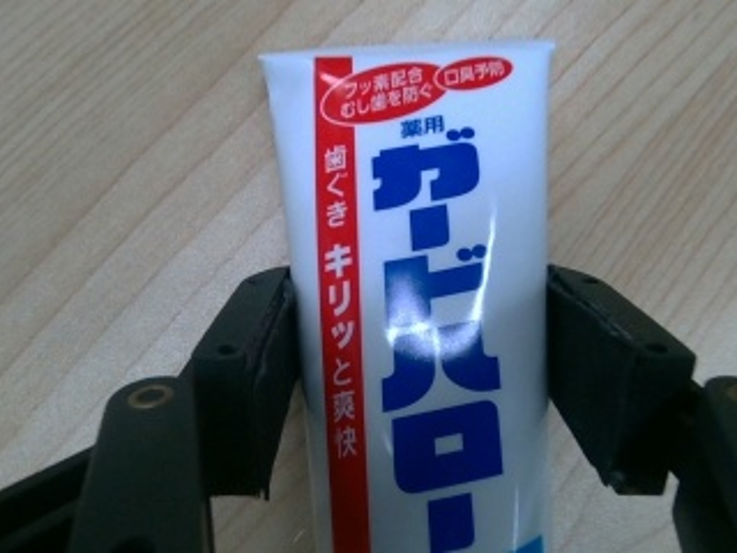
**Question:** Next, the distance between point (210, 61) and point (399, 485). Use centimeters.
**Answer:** 9.7 cm.

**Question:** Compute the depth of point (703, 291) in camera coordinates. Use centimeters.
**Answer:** 11.4 cm.

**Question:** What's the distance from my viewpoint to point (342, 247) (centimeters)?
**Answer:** 9.0 cm.

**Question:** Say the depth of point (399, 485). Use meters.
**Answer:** 0.080 m.

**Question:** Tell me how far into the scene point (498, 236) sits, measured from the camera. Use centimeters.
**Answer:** 9.0 cm.

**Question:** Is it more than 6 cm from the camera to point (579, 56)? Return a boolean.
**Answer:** True

